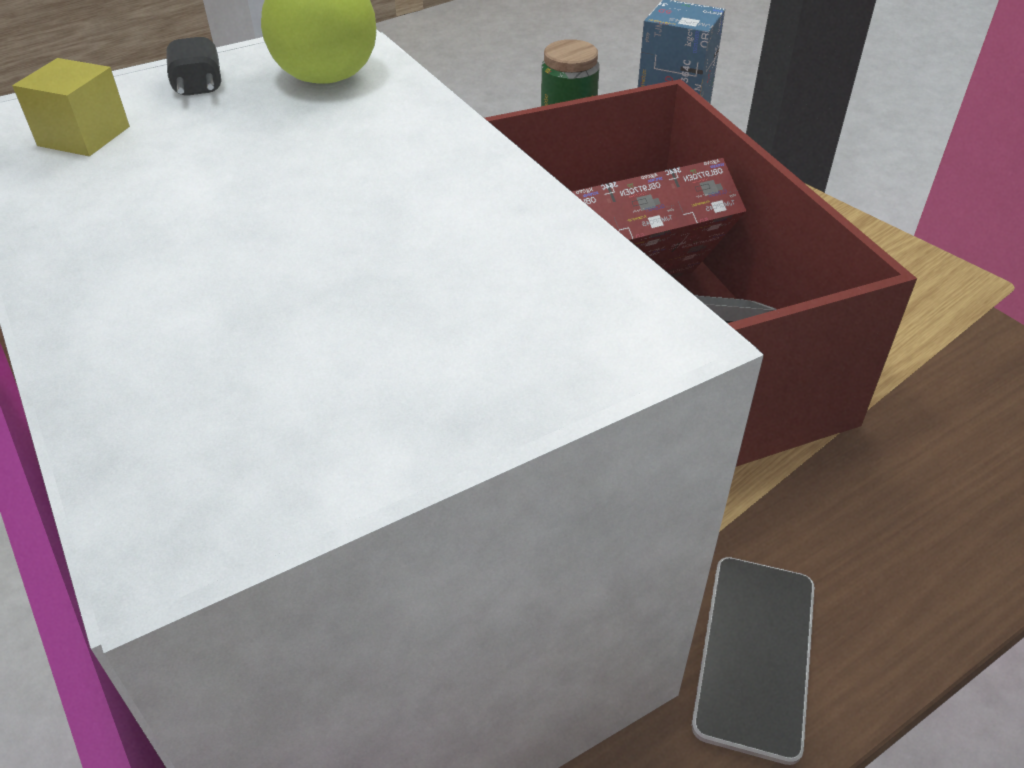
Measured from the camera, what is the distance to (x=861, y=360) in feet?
2.506

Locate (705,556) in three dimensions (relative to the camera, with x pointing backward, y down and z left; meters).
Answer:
(-0.524, 0.100, -0.112)

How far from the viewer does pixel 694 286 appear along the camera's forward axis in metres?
0.983

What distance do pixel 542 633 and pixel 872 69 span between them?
11.597 ft

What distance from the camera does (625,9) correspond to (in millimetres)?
3888

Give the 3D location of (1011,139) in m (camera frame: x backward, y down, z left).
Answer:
(-1.832, -0.495, -1.012)

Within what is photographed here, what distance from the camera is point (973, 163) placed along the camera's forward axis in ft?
6.296

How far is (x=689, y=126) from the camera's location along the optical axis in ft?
3.165

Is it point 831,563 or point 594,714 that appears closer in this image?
point 594,714

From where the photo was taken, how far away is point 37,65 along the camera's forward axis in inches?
122.02

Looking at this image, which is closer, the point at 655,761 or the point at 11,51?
the point at 655,761

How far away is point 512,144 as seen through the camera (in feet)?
1.915

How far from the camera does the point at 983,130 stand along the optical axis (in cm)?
187.1

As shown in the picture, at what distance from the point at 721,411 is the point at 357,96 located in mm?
341

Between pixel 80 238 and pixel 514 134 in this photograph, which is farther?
pixel 514 134

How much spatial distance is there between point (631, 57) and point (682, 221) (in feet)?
9.630

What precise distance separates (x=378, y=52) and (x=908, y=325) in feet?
1.990
